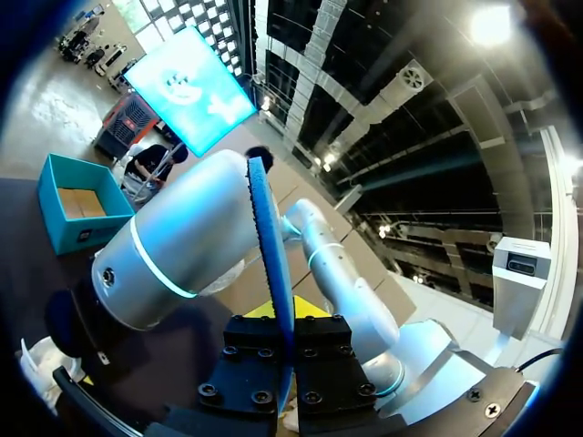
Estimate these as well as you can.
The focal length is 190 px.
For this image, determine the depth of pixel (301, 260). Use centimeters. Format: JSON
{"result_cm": 208.6}
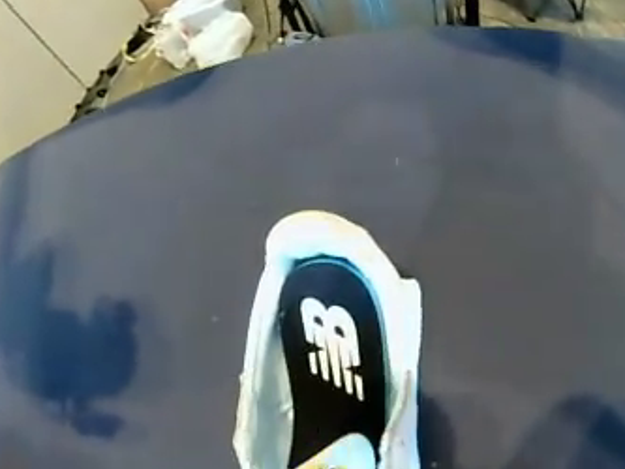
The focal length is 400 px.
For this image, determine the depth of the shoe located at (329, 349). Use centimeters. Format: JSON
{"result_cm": 20.4}
